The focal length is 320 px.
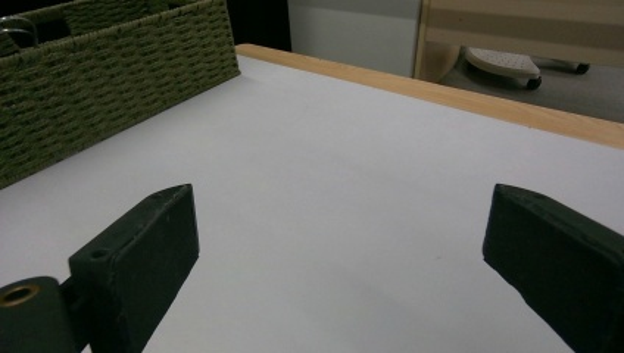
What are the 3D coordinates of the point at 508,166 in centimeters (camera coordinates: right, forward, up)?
(19.0, 30.6, 0.9)

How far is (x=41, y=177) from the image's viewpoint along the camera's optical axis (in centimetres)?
36.3

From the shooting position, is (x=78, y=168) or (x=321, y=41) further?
(x=321, y=41)

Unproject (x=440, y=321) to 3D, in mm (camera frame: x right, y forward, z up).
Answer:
(82, 203, -93)

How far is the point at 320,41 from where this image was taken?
1.693m

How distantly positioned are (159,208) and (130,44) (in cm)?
40.9

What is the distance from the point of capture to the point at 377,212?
278mm

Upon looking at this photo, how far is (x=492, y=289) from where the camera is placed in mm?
216

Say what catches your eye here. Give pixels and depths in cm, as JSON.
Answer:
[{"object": "basket", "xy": [111, 66], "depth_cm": 38.9}]

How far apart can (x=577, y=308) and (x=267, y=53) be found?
658mm

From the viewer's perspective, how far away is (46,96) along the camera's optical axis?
1.153ft

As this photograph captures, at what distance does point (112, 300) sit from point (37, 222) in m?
0.333

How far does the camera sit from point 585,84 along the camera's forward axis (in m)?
1.589

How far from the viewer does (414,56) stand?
4.733ft

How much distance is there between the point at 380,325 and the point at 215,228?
156 mm

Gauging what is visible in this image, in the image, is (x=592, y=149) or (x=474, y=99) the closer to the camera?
(x=592, y=149)

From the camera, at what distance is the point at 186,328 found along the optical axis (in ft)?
0.700

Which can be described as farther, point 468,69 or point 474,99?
point 468,69
